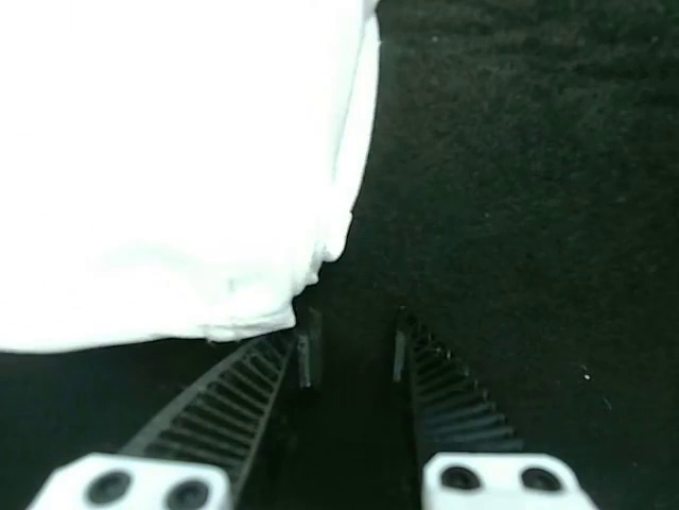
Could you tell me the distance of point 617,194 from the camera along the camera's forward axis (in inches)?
4.87

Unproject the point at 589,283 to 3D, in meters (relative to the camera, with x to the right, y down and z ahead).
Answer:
(0.067, 0.009, 0.128)

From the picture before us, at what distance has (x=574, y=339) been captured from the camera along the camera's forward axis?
0.13m

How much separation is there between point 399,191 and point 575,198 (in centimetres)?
4.5

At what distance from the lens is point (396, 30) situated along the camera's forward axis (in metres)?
0.12

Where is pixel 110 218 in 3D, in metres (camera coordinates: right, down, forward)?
(-0.051, -0.007, 0.110)

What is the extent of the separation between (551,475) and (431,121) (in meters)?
0.08

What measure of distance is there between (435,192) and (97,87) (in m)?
0.08

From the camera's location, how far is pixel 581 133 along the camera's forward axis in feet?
0.40

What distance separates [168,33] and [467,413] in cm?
10.0

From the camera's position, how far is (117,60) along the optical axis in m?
0.10

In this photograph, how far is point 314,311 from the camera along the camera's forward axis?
13.2 cm

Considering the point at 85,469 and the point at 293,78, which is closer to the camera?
the point at 85,469

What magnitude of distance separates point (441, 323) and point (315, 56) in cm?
7.5

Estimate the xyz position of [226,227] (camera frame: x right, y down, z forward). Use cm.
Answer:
(-2.5, -0.5, 11.1)

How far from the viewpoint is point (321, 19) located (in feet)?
0.35

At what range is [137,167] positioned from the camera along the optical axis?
0.358ft

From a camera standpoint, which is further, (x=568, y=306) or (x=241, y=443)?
(x=568, y=306)

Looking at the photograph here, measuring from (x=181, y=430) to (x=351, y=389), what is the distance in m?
0.06

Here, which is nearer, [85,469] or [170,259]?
[85,469]

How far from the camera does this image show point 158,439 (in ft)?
0.28
